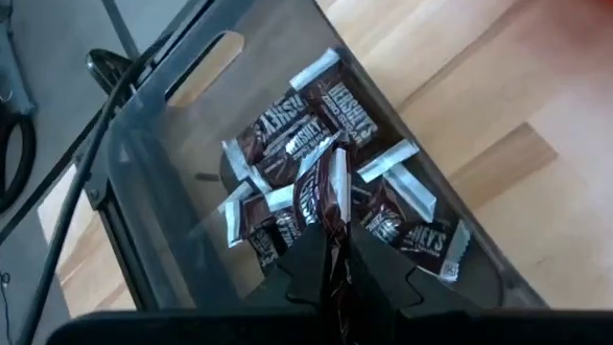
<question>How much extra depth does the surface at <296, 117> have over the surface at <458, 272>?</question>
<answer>3.7 centimeters</answer>
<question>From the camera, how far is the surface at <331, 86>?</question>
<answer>18.9 centimeters</answer>
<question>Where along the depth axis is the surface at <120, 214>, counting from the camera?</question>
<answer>26.7 centimeters</answer>
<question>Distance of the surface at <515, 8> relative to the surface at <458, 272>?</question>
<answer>13.5 centimeters</answer>
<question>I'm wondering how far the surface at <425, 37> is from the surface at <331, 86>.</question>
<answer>5.9 centimeters</answer>
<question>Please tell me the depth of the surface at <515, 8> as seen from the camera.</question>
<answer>17.1 centimeters</answer>
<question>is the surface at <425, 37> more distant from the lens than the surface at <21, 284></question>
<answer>No</answer>
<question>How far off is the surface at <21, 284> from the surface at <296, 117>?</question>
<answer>246.4 centimeters</answer>
